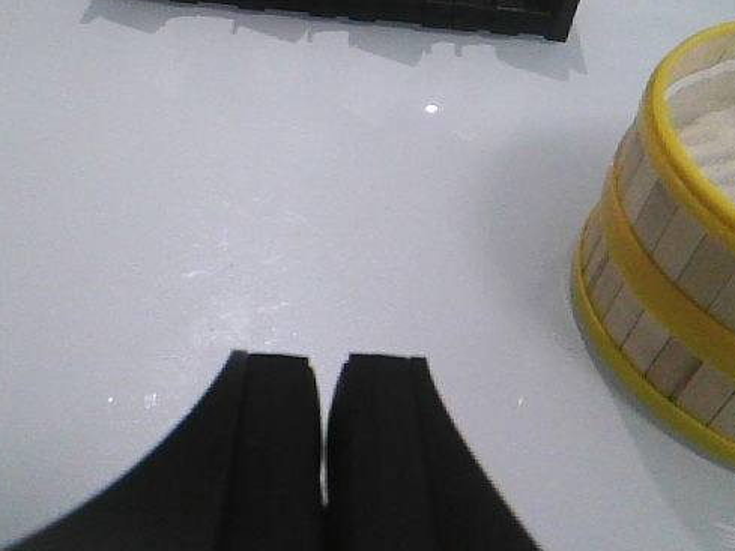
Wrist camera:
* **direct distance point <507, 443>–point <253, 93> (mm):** 314
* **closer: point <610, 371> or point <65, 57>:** point <610, 371>
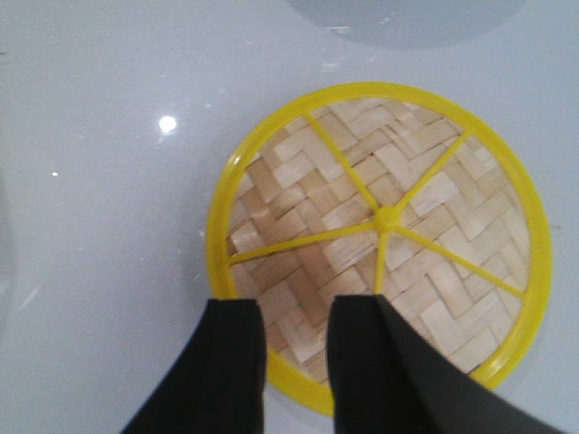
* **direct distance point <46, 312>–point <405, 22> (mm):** 336
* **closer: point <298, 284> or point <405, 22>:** point <298, 284>
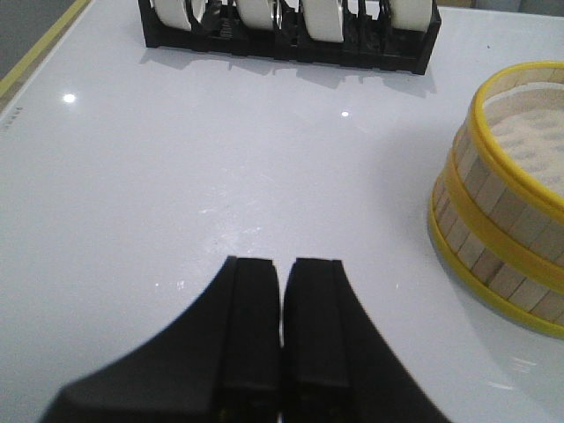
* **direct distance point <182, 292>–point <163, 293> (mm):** 16
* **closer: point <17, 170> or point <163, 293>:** point <163, 293>
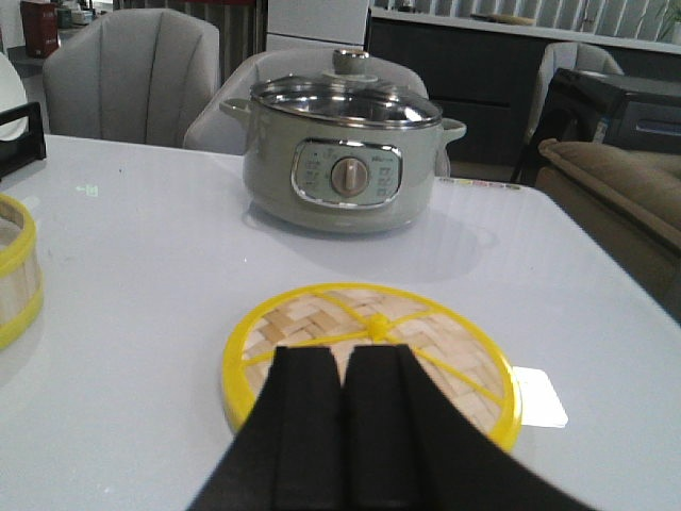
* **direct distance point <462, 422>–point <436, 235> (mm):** 587
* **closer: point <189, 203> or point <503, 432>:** point <503, 432>
